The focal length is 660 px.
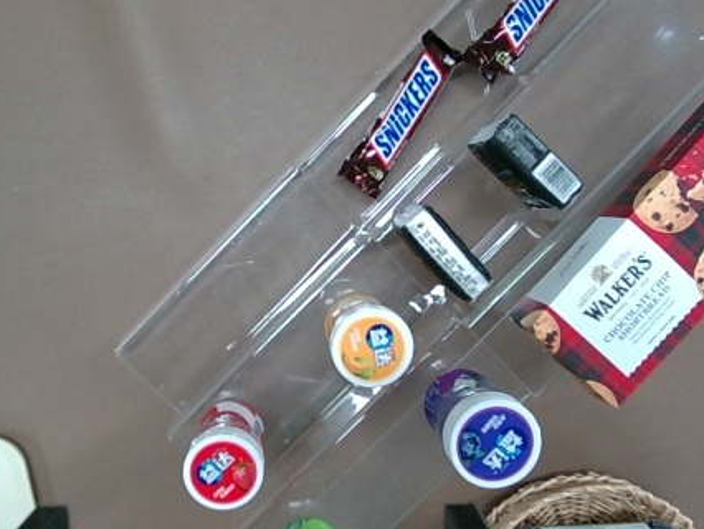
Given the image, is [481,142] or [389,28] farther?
[389,28]

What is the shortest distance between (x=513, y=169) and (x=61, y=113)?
0.366 meters

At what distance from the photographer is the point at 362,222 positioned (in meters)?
0.564

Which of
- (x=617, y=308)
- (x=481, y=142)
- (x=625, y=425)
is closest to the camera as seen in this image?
(x=617, y=308)

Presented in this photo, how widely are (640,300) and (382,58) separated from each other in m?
0.285

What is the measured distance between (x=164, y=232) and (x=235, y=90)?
0.135 m

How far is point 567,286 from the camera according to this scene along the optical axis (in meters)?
0.432

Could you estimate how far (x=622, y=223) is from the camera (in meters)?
0.440

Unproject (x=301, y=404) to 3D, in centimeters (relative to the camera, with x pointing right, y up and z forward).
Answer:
(-4.5, -12.3, 57.3)

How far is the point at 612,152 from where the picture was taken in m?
0.584

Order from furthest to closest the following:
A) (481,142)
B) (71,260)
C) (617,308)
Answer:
(71,260) > (481,142) > (617,308)

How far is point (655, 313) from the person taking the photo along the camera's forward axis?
1.416 feet

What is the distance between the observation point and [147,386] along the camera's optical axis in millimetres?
563

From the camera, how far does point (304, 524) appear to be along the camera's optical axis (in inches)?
18.45

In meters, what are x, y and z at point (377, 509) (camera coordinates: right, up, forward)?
(0.022, -0.209, 0.554)

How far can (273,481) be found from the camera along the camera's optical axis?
0.557 metres

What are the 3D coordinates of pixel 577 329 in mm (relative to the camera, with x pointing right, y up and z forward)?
(142, -42, 426)

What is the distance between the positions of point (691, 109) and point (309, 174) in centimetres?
31.3

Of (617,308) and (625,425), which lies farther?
(625,425)

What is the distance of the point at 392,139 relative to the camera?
0.509 m

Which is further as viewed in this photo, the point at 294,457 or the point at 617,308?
the point at 294,457

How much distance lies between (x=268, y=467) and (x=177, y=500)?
98mm

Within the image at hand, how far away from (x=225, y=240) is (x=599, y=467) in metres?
0.395
